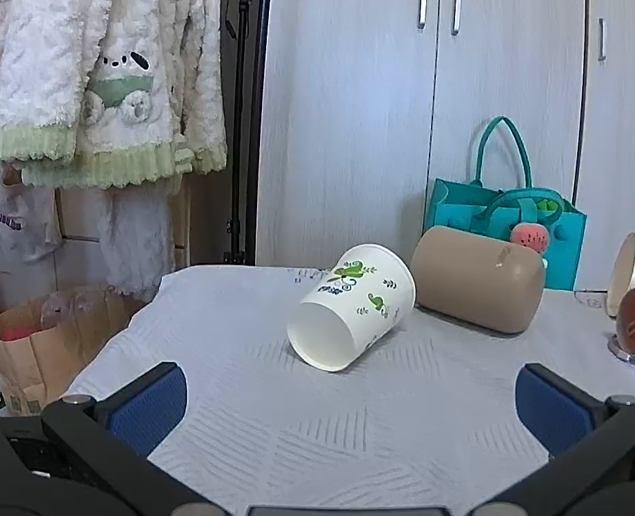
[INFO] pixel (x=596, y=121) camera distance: 99.1 cm
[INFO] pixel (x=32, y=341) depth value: 84.7 cm
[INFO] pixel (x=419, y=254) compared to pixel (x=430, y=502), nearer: Pixel (x=430, y=502)
